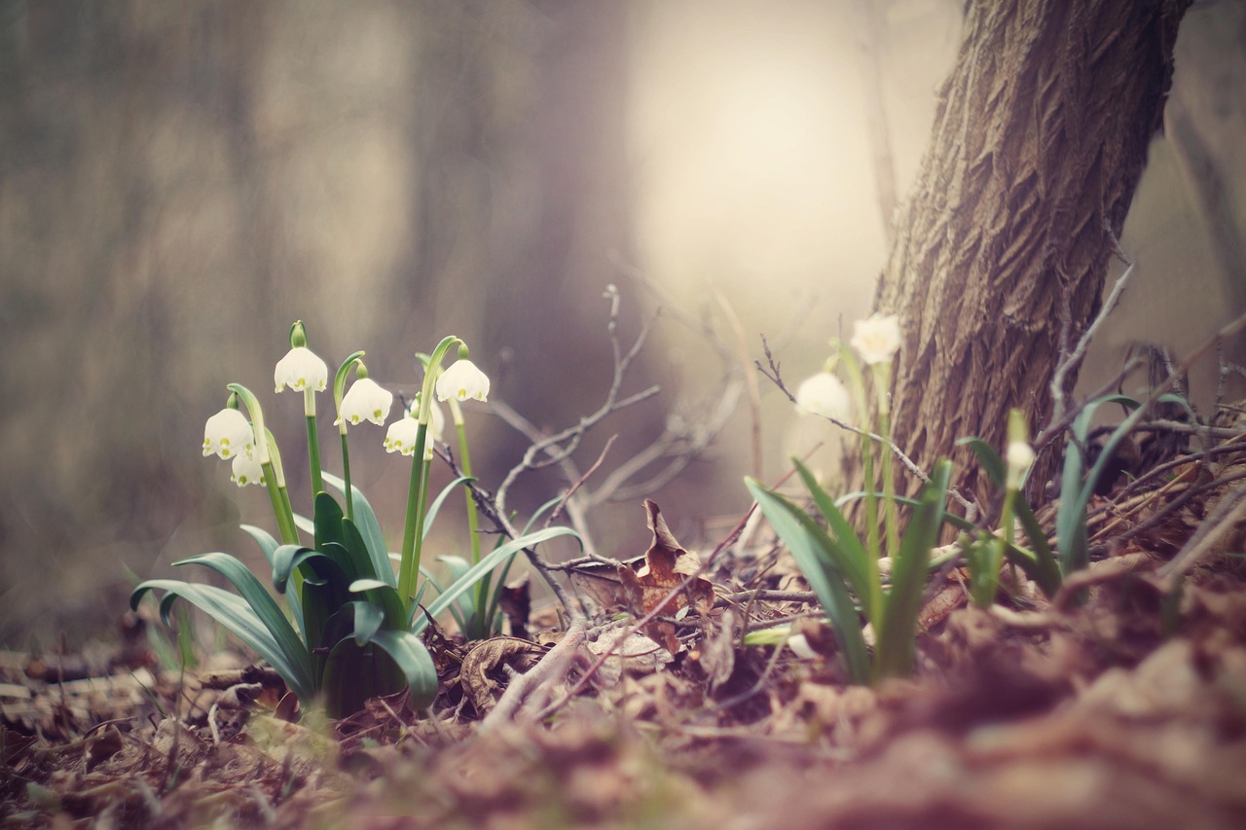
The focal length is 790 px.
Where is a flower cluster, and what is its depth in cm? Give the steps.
Location: (350, 408)
Edge pixels: (203, 430), (488, 382)
Size in the image = sqrt((488 - 203)^2 + (430 - 382)^2) = 289 px
Actual size ≈ 11.4 cm
Distance from the camera = focal length * actual size / size in the image = 790 * 11.4 / 289 = 31.2 cm
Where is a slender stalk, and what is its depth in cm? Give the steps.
Location: (421, 478)
Edge pixels: (408, 609), (443, 338)
Size in the image = sqrt((443 - 408)^2 + (609 - 338)^2) = 273 px
Actual size ≈ 10.9 cm
Distance from the camera = focal length * actual size / size in the image = 790 * 10.9 / 273 = 31.5 cm
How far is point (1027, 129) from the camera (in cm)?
35.3
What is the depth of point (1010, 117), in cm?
35.4
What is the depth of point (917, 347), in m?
0.391
